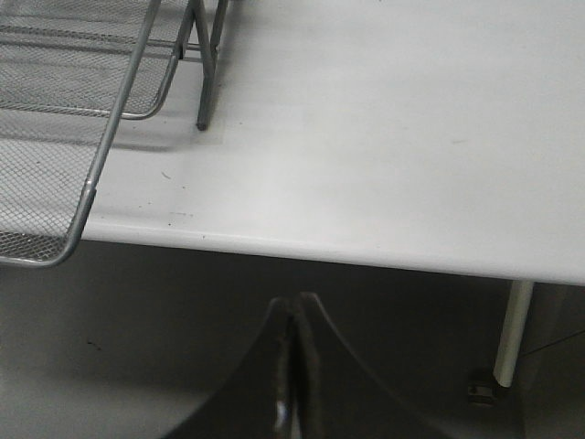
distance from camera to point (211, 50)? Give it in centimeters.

Around 43.8 centimeters.

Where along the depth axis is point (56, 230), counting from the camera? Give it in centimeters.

Looks like 37.8 centimeters.

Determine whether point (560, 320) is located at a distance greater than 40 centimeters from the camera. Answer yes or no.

Yes

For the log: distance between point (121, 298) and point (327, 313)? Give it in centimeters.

46.1 centimeters

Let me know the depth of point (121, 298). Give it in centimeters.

About 100.9 centimeters.

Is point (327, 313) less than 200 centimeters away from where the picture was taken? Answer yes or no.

Yes

